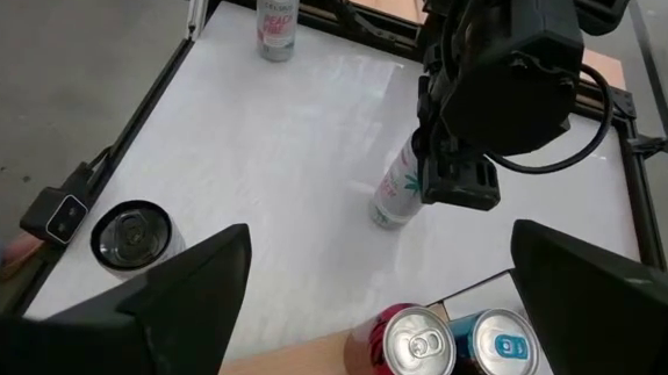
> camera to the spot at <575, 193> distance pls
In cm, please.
57.0
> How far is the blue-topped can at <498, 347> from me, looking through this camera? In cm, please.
26.6
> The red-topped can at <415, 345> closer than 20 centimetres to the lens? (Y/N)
N.
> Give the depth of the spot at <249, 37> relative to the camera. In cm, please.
59.9
